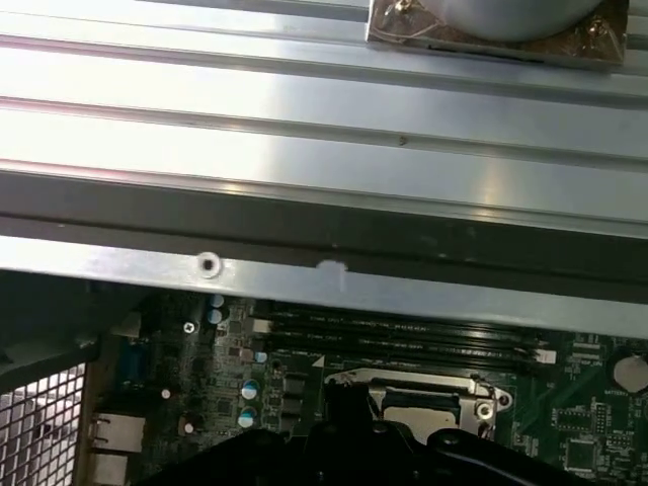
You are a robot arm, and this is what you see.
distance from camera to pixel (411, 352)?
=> The depth is 22.0 cm.
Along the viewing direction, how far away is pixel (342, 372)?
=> 22.0 cm from the camera.
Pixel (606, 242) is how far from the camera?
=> It's about 7.3 cm away.
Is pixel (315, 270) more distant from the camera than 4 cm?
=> yes
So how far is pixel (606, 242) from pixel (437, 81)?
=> Somewhere around 21.1 cm.
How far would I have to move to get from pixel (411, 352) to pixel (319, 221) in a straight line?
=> Around 16.7 cm, point to point.
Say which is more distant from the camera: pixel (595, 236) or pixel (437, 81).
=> The farther one is pixel (437, 81).
